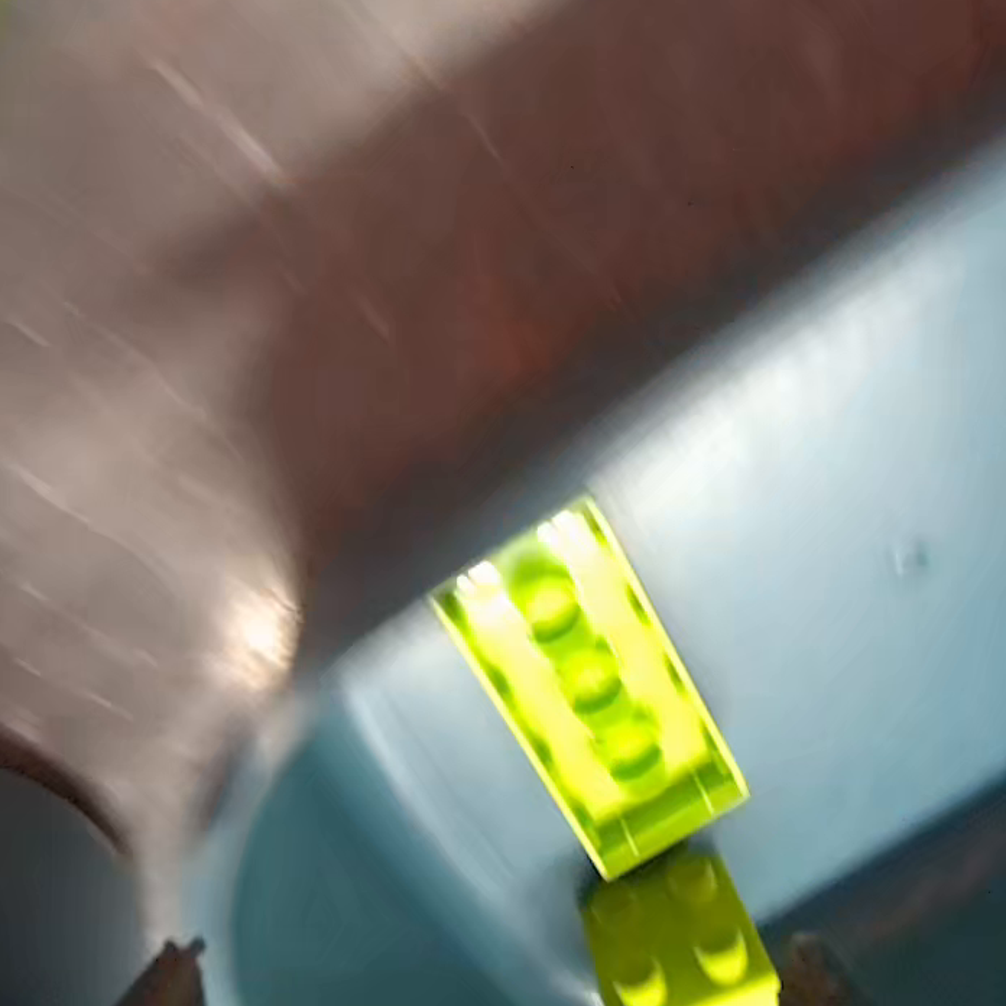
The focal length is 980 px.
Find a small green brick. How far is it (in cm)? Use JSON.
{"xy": [547, 609], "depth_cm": 16.9}
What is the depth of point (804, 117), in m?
0.162
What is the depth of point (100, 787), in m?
0.183
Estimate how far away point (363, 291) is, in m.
0.161
